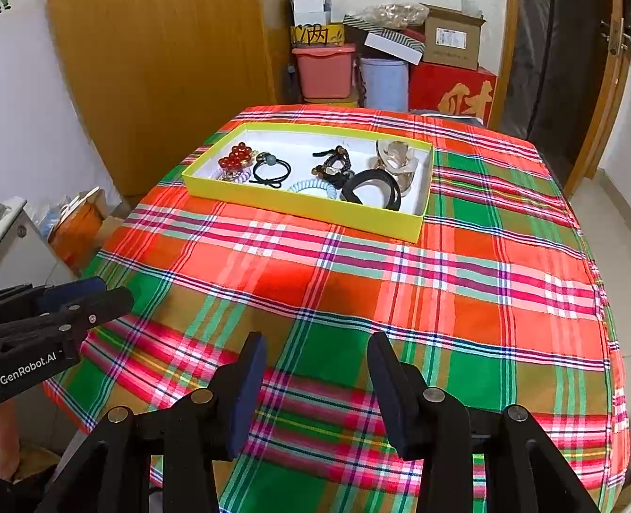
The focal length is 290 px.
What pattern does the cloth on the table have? Multicoloured plaid
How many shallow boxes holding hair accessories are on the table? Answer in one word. One
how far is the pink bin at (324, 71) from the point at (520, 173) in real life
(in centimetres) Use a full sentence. From the point at (520, 173) to the pink bin at (324, 71) it is 81.1 centimeters.
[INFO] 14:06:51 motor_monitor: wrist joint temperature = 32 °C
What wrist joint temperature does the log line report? The log line reports a wrist joint temperature of 32 °C.
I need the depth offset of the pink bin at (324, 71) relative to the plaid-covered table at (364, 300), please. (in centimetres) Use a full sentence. The camera's distance to the pink bin at (324, 71) is greater than its distance to the plaid-covered table at (364, 300) by 65.7 centimeters.
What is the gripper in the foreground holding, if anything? Nothing
